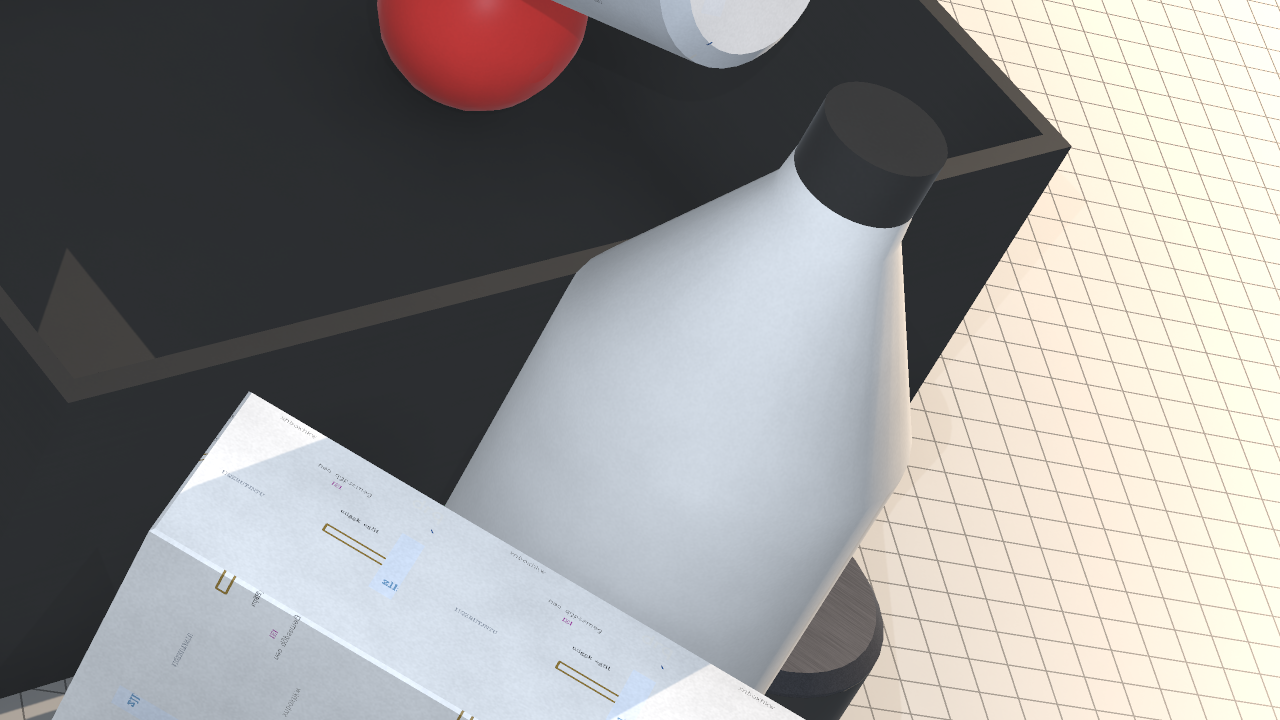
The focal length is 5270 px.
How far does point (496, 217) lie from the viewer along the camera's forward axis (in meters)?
1.597

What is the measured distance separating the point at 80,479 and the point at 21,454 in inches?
0.83

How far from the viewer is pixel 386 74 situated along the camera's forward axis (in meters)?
1.626

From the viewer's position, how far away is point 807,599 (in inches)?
47.47

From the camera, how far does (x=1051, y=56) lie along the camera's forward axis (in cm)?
179.6

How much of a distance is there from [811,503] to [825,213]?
0.068m

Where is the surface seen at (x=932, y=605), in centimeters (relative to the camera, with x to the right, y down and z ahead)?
(8.6, 7.2, 155.5)

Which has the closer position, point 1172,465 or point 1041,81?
point 1172,465

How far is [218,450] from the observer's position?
1.166 metres

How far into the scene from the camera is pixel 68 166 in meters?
1.530

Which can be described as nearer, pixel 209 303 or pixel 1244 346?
pixel 209 303

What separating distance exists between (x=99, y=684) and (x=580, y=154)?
501mm

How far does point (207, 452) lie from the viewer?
116.4cm

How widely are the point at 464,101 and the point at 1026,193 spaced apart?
181 millimetres

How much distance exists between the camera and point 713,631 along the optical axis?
1197mm

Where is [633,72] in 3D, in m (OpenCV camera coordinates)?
(-0.002, -0.090, 1.650)

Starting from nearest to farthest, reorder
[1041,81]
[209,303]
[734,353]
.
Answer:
[734,353], [209,303], [1041,81]
